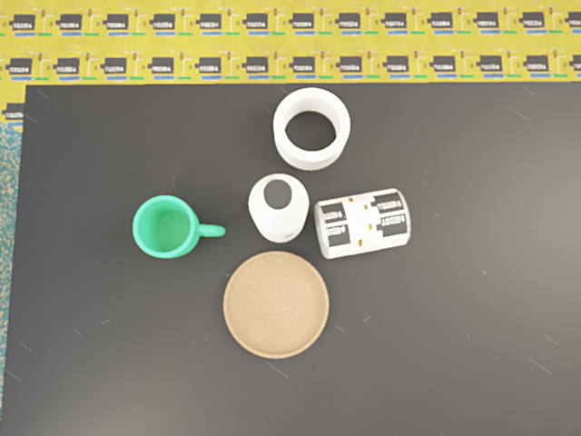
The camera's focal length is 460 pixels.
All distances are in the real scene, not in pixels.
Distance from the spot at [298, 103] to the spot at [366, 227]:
19.5 cm
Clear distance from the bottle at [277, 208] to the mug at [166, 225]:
4.1 cm
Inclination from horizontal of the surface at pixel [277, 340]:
0 degrees
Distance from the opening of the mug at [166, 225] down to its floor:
6.1 cm
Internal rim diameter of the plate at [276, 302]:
13.1 cm
